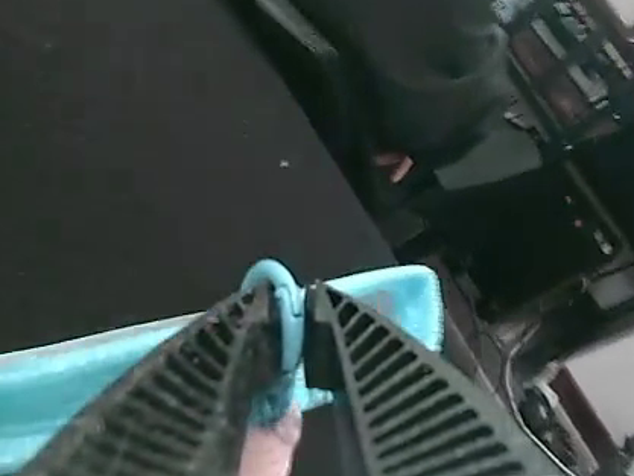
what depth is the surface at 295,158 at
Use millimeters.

Roughly 514 mm.

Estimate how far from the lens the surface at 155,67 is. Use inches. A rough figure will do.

Its depth is about 19 in.

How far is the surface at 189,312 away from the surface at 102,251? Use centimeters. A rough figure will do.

approx 6 cm

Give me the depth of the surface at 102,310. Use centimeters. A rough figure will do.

The surface at 102,310 sits about 37 cm away.

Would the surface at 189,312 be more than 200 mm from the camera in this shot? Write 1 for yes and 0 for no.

1

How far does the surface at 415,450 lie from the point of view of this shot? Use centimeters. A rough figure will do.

Maybe 9 cm.

